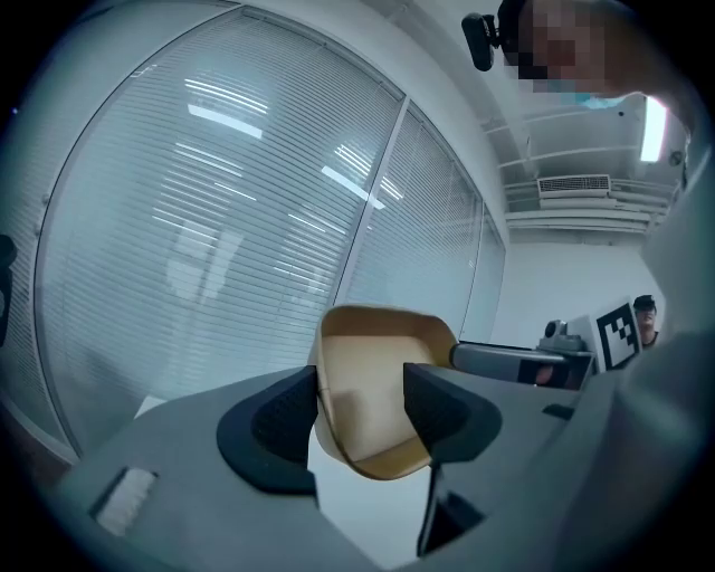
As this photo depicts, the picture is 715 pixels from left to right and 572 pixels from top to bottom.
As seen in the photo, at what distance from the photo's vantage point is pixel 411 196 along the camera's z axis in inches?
28.08

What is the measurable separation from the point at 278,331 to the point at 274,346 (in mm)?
52

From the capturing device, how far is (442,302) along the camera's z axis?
0.923m

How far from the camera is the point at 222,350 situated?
0.382 metres

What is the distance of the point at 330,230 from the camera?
1.735 feet

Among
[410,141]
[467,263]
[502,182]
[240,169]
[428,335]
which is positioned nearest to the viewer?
[428,335]

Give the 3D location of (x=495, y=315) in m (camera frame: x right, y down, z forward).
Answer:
(1.632, 0.363, 1.670)

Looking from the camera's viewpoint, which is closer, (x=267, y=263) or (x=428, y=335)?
(x=428, y=335)

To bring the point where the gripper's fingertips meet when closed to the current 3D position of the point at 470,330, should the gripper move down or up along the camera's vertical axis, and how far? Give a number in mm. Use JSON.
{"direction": "down", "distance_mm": 317}

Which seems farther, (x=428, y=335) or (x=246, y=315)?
(x=246, y=315)

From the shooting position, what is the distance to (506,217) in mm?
1637

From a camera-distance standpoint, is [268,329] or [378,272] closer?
[268,329]

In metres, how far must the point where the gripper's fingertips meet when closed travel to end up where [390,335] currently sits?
0.042

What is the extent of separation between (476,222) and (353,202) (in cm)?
112.2

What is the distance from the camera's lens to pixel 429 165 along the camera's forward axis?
0.778 metres

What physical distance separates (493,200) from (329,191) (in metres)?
1.774

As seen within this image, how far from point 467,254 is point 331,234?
1004 millimetres

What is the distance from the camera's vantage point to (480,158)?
1.163 meters

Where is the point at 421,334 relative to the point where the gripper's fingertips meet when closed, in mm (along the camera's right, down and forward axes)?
(52, -7, 41)

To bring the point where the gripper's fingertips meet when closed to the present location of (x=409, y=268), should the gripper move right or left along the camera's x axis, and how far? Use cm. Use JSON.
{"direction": "right", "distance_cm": 22.3}

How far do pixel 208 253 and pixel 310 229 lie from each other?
29.3 cm

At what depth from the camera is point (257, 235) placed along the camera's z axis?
1.352 feet

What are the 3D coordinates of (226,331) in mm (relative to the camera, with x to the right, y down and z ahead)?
(-364, 127, 387)

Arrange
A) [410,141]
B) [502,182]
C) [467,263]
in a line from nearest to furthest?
[410,141] < [467,263] < [502,182]

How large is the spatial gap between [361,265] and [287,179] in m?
0.371

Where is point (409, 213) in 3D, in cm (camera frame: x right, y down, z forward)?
(23.1, -32.5, 71.5)

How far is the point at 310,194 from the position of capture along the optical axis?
0.476 metres
